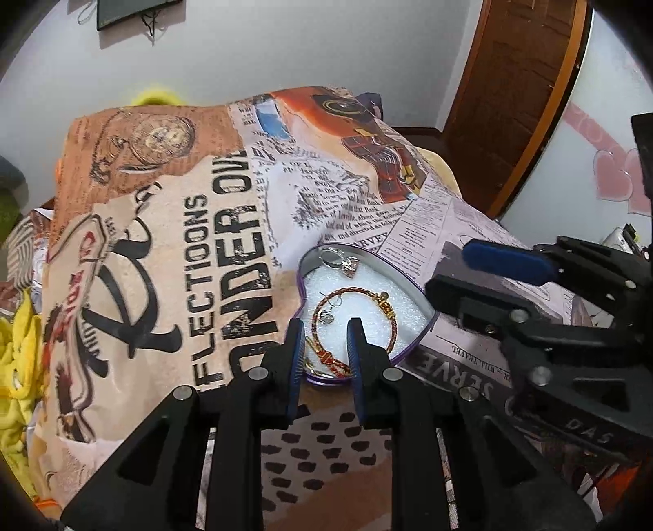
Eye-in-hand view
is the camera less than 290 mm away from the spot at pixel (155, 206) yes
Depth estimate for the spot at pixel (497, 259), please. [mm] It's about 115 mm away.
Next, the distance between the spot at pixel (483, 250) and the spot at pixel (149, 116). [mm] It comes to 555 mm.
Distance of the spot at pixel (458, 148) from the lens in mm? It's 1710 mm away.
distance camera the spot at pixel (352, 437)
[mm] Roughly 130 mm from the viewpoint.
how far is it the spot at pixel (497, 259) to the spot at pixel (155, 206)
[mm] The distance is about 281 mm.
How far is it from the spot at pixel (336, 413) over to the spot at pixel (352, 437) in mm? It comes to 20 mm.
Estimate the distance from the camera to the spot at pixel (149, 116). [mm] That's 333 mm.
